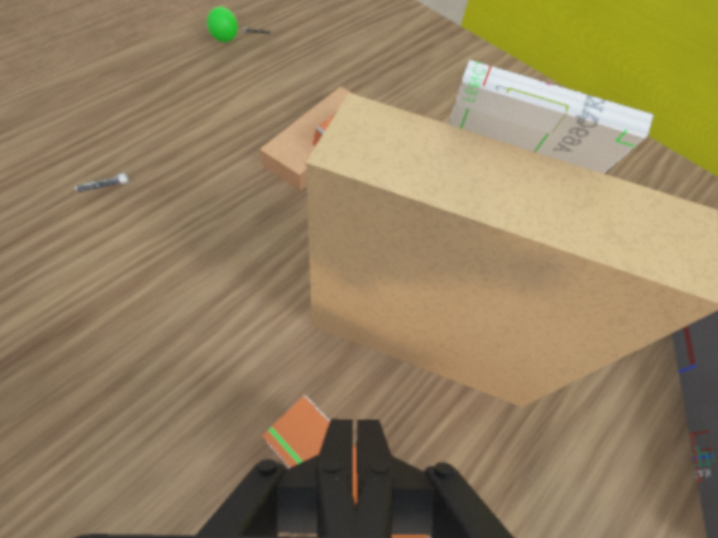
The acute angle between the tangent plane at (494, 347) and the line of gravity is 0 degrees.
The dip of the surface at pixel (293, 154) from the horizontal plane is 0 degrees.
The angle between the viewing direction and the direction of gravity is 32 degrees.
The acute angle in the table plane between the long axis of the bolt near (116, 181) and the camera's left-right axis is 22 degrees.
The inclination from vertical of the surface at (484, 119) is 17 degrees.
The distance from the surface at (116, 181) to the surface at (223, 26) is 18.2 centimetres.
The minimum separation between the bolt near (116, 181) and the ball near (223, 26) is 17.0 centimetres.
